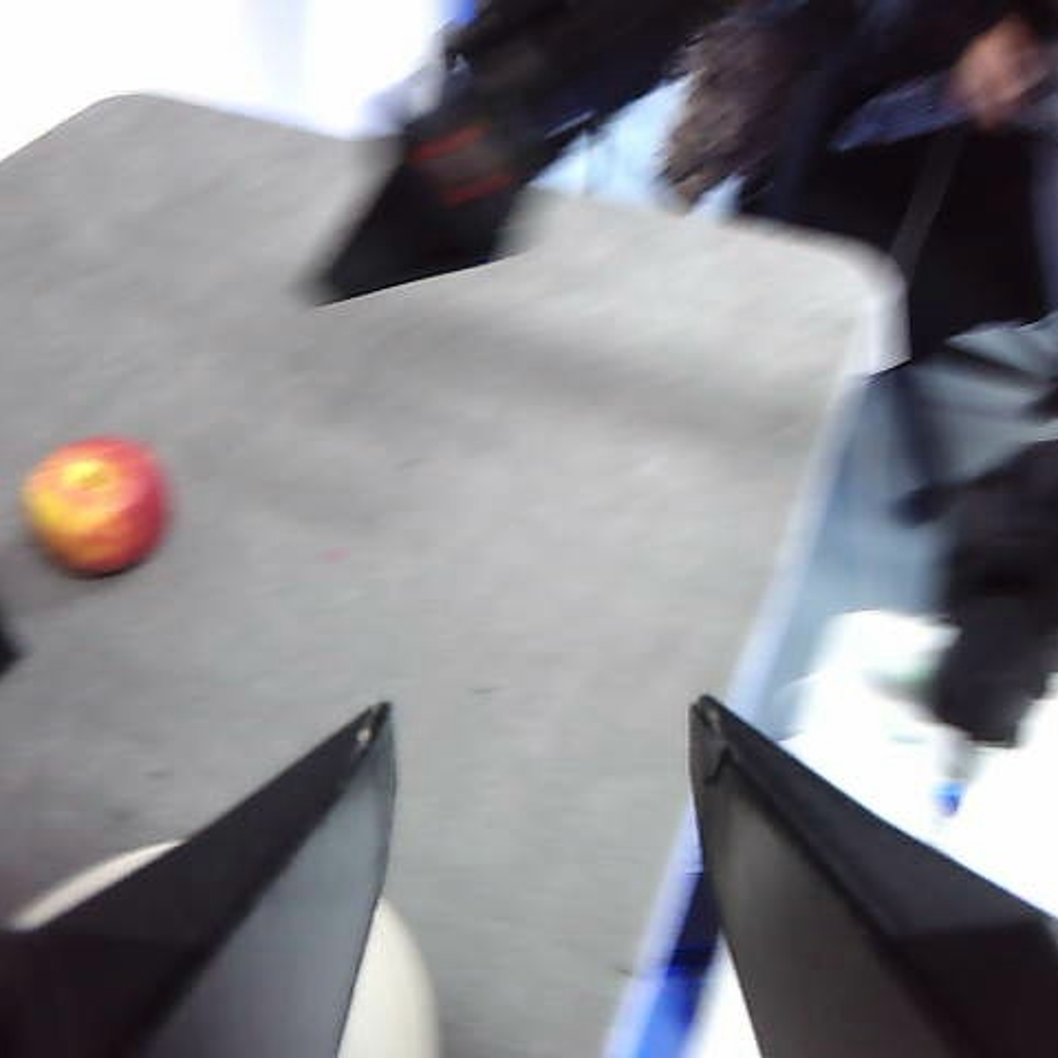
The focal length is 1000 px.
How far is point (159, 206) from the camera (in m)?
0.859
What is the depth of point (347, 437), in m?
0.670
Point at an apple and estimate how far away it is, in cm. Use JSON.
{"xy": [100, 503], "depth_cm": 54.4}
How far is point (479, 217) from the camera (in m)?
0.370
